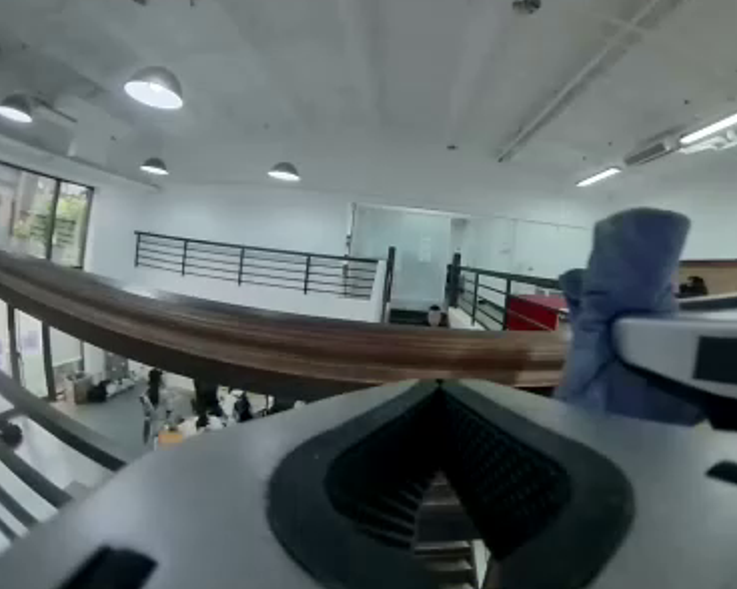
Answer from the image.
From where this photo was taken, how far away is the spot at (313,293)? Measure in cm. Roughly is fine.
701
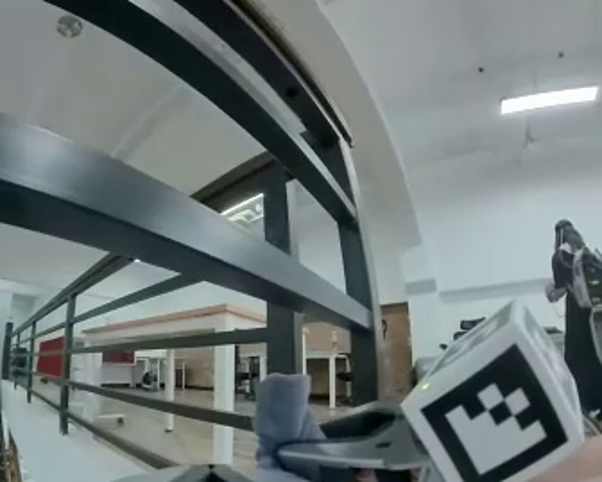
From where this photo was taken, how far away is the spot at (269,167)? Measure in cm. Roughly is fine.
68
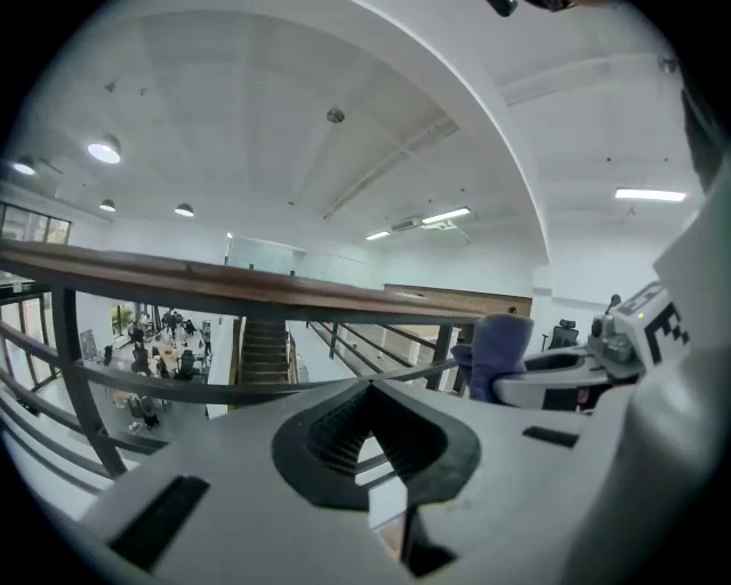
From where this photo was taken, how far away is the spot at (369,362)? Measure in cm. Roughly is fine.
135
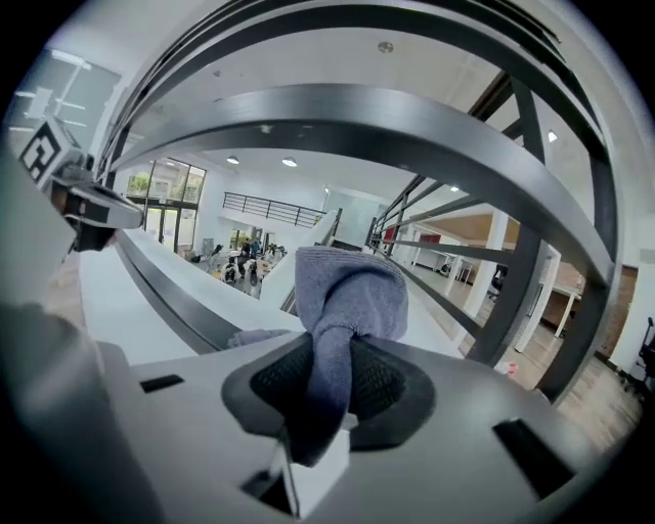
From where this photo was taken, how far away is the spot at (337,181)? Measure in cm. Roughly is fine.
614
